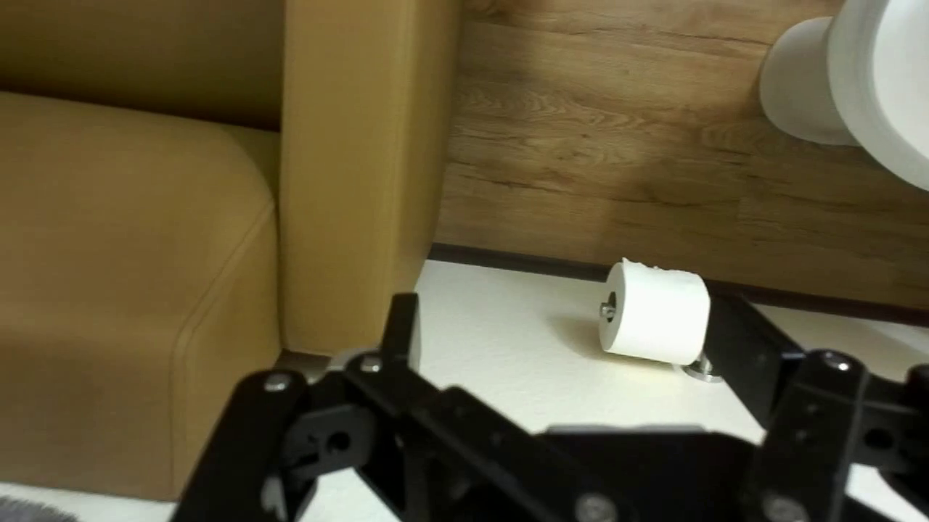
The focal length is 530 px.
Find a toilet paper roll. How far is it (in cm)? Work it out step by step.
Location: (660, 311)
Edge pixels: (645, 359), (662, 269)
Size in pixels = √((662 - 645)² + (359 - 269)²) = 92 px
True size ≈ 11.5 cm
Depth = focal length × true size / size in pixels = 530 × 11.5 / 92 = 66.2 cm
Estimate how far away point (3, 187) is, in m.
0.425
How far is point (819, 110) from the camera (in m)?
0.955
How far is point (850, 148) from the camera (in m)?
1.099
